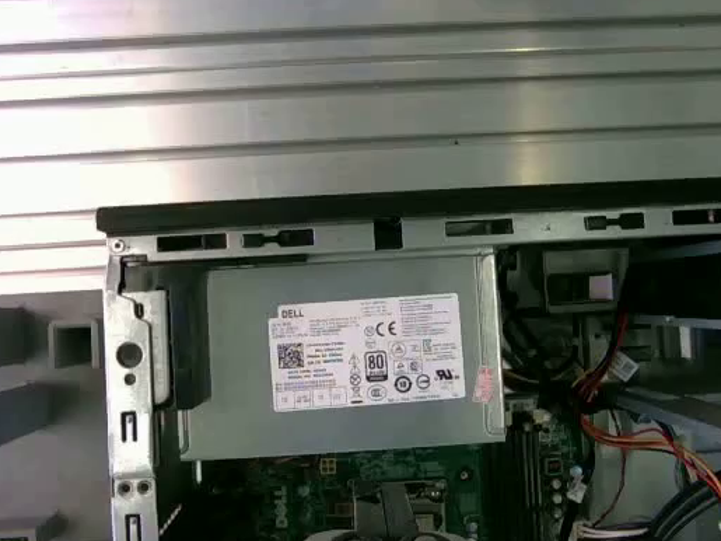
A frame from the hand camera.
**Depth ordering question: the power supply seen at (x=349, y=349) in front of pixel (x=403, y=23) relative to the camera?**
yes

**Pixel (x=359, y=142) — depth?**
Depth: 388 millimeters.

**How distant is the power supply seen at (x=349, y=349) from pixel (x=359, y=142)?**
Best guess: 205 millimeters.

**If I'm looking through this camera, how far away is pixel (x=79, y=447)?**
Estimated at 361 millimeters.

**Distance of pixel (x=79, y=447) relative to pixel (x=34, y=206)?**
I get 167 millimeters.

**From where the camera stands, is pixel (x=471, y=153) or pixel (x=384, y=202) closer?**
That would be pixel (x=384, y=202).

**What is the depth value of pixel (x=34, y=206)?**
I'd say 375 millimeters.

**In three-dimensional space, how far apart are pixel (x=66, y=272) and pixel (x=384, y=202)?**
The distance is about 266 millimeters.

